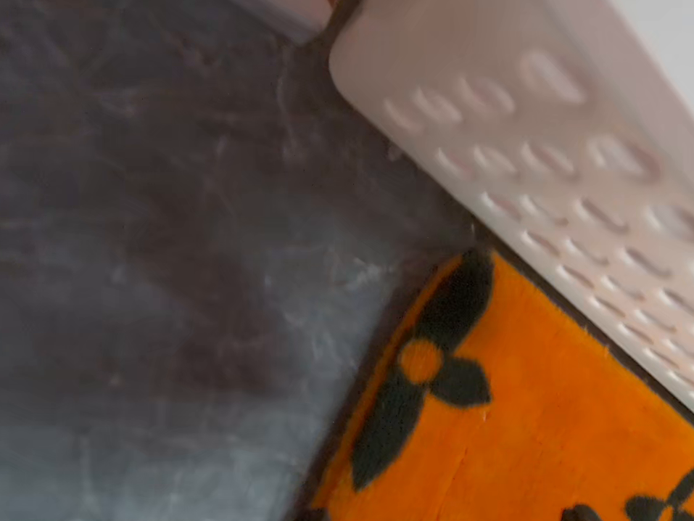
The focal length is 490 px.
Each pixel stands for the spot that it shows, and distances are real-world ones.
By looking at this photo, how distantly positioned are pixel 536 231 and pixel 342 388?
0.199 feet

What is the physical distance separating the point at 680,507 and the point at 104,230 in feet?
0.687

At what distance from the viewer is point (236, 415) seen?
4.68 inches

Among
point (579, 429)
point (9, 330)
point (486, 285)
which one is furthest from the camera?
point (579, 429)

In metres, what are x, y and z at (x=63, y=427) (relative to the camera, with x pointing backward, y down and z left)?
(-0.109, 0.030, 0.053)

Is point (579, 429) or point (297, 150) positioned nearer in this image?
point (297, 150)

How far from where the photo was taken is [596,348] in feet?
0.463

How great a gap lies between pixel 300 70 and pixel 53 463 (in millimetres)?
90

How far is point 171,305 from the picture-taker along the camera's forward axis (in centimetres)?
11.2

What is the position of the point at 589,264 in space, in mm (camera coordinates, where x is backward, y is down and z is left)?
(-99, 1, -54)

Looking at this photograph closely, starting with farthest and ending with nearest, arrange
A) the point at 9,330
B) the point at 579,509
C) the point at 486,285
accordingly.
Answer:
the point at 486,285
the point at 9,330
the point at 579,509

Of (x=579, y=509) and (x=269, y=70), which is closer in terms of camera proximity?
(x=579, y=509)

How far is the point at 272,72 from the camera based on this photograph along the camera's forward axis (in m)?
0.112

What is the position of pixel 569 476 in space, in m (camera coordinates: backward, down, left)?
(-0.149, 0.066, -0.073)

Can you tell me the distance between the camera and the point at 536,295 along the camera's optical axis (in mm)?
131

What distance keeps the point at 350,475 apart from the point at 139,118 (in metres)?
0.088

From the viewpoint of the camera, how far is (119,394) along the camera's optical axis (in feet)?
0.365

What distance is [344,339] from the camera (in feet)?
0.410

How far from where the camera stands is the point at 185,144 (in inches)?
4.29

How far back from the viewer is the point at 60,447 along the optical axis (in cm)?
10.9

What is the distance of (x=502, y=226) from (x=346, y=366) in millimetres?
51

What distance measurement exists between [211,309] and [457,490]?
0.266ft

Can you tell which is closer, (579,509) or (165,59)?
(579,509)
